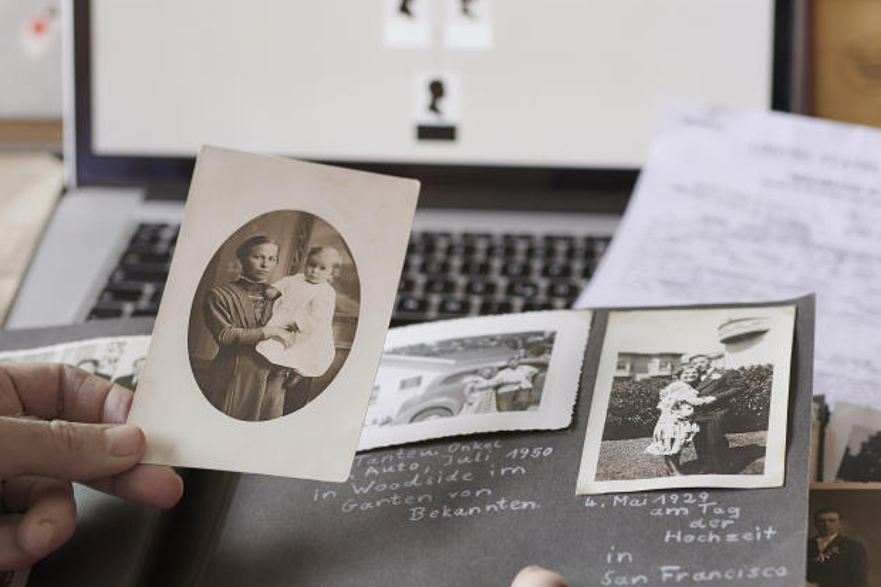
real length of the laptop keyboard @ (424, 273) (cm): 26.3
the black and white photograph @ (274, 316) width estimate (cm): 9.2
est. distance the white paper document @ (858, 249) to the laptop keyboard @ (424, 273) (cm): 23.1
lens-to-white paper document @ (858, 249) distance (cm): 93.0
